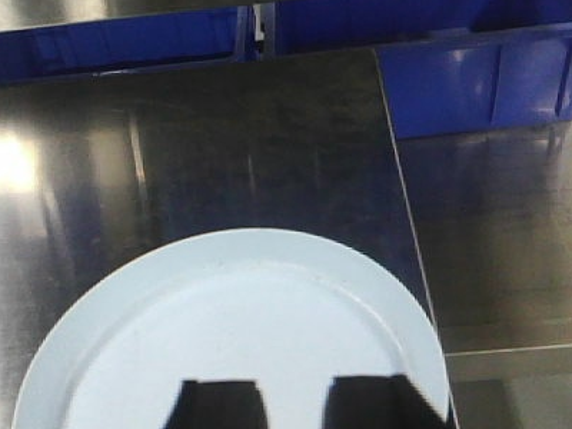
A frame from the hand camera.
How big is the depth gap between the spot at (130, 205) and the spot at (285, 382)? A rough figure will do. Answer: Just about 103 millimeters.
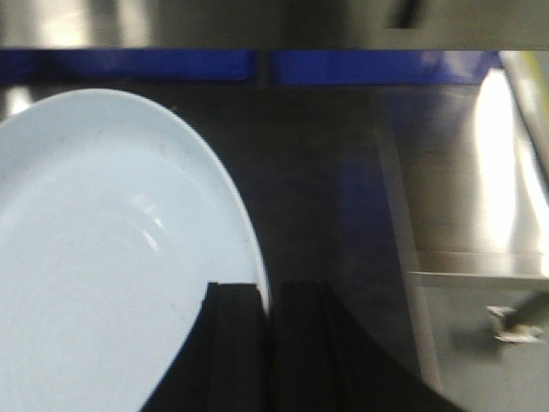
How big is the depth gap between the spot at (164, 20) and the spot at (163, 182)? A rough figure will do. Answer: Just about 174 millimeters.
